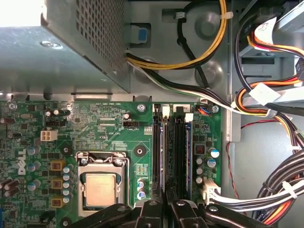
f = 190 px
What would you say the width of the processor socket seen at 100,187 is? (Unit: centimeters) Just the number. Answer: 3.1
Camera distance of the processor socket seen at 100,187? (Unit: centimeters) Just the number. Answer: 18.3
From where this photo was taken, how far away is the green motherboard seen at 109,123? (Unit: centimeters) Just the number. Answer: 18.9
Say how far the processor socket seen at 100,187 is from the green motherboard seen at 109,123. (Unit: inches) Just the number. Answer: 2.5
